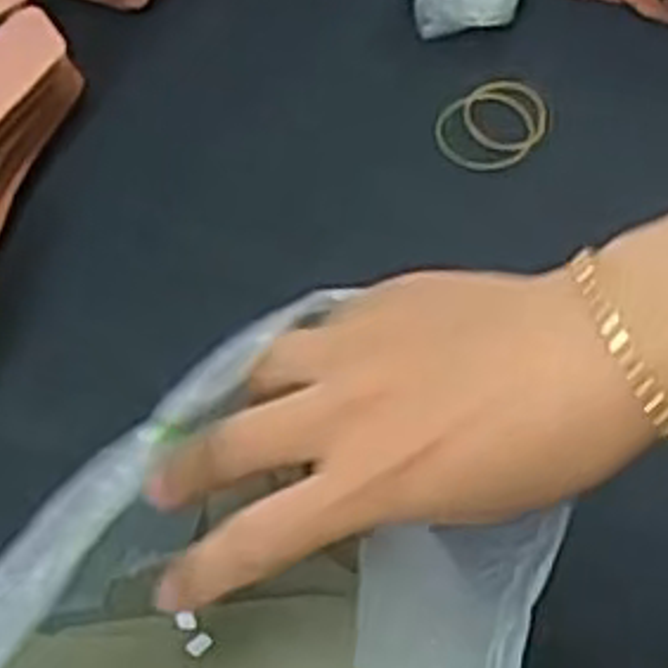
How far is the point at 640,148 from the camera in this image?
0.789 metres

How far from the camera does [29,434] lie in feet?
2.176

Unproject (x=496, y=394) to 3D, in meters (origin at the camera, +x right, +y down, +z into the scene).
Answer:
(0.044, 0.017, 0.376)

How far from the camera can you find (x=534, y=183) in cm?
80.2

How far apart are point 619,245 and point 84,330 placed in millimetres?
382

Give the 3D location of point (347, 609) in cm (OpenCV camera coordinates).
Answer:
(0.4, 8.9, 44.4)

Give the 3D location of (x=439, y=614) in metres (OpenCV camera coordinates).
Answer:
(0.031, 0.082, 0.402)

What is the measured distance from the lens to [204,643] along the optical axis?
44.2cm

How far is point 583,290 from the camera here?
0.377 meters

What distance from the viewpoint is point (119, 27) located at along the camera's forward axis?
77.1 centimetres

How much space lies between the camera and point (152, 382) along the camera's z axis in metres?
0.700

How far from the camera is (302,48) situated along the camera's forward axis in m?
0.811

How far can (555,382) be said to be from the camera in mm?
371

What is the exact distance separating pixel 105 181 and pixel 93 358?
0.107 m

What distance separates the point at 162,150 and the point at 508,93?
0.635ft
